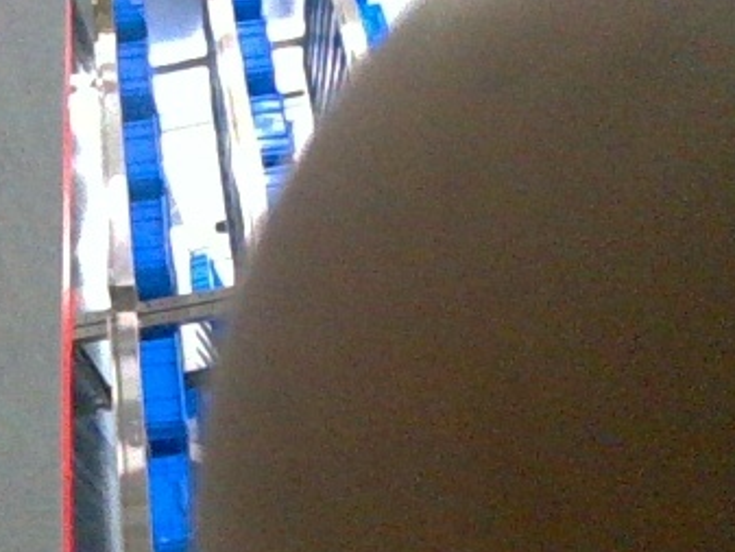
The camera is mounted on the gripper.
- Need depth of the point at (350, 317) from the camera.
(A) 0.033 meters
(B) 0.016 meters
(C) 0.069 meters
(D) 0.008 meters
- (C)
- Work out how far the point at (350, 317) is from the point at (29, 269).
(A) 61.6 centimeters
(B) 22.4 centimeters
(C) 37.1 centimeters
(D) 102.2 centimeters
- (A)
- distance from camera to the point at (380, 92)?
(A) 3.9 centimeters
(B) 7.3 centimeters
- (B)
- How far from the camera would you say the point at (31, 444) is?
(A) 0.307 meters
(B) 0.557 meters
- (B)
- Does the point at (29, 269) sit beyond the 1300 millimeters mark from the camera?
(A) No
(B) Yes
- (A)
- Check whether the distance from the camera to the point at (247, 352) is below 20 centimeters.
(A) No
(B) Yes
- (B)
